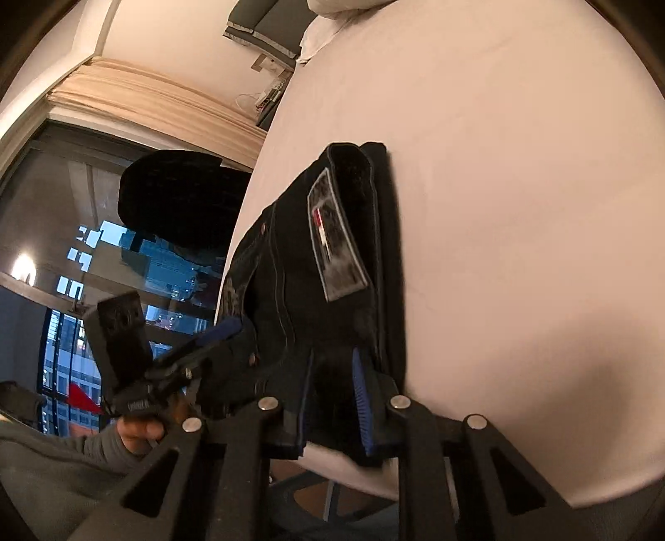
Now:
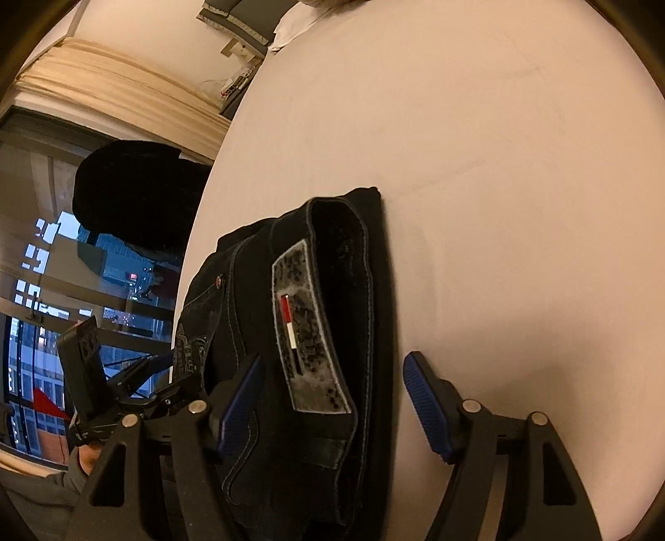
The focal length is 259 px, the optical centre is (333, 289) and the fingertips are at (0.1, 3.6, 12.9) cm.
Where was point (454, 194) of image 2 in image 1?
[448, 135]
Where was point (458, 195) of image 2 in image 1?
[451, 135]
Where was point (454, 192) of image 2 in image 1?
[447, 134]
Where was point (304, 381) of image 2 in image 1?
[332, 268]
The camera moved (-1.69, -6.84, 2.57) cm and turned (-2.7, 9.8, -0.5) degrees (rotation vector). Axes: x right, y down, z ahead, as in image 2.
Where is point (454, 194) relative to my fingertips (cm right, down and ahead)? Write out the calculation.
Match in image 1: (448, 135)
Lens distortion: too large to triangulate
Depth ≈ 14.1 cm
Right of the camera ≈ 7.6 cm
Down from the camera ≈ -5.9 cm
From the fingertips = (right, down, depth) − fingertips = (7.6, -5.9, 14.1) − (0.1, 3.6, 12.9) = (7.5, -9.5, 1.2) cm
Between the fingers? no
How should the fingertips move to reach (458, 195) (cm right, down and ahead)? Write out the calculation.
Match in image 1: (451, 135)
Lens distortion: too large to triangulate
Depth ≈ 14.0 cm
Right of the camera ≈ 7.8 cm
Down from the camera ≈ -5.8 cm
From the fingertips = (right, down, depth) − fingertips = (7.8, -5.8, 14.0) − (0.1, 3.6, 12.9) = (7.7, -9.4, 1.1) cm
Between the fingers? no
